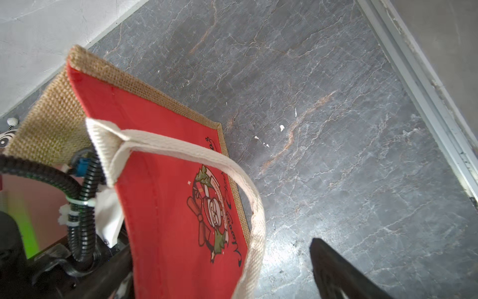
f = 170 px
(1) Is the white woven handle positioned to the left or right of the gripper in this frame?
Solution: The answer is left.
(2) How far should the end effector advance along its axis to be level with the white woven handle? Report lengths in cm.
Solution: About 1.5 cm along the axis.
(3) To aim straight at the white woven handle, how far up or down in the gripper frame should the gripper travel? Report lengths in cm.
Solution: Shift 5.3 cm up to line up.
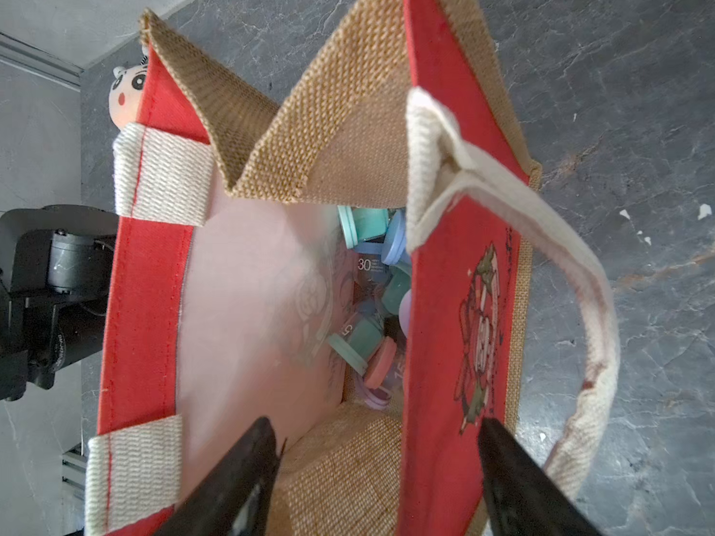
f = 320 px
(4) Is the canvas bag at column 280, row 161 positioned to the left or right of the gripper in this frame?
Solution: The answer is left.
(5) How far should the end effector advance along its axis to be level with the white woven handle? Report lengths in cm.
Solution: About 0.8 cm along the axis.
(6) To aim straight at the canvas bag, how far up or down in the gripper frame should the gripper travel? Report lengths in cm.
Solution: Shift 6.2 cm up to line up.
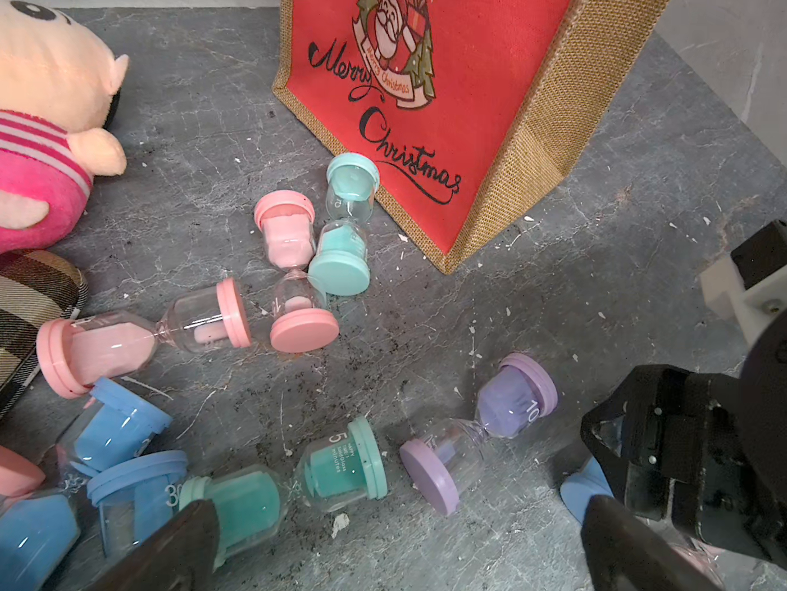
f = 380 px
(7) Is the bag at column 459, row 84 positioned to the left or right of the gripper in this frame?
Solution: The answer is right.
(8) How far should the end effector advance along its axis to be level with the bag at column 459, row 84? Report lengths in cm.
Solution: About 21.6 cm along the axis.
(9) To aim straight at the bag at column 459, row 84, how far up or down in the gripper frame should the gripper travel? Report lengths in cm.
Solution: Shift 10.1 cm up to line up.
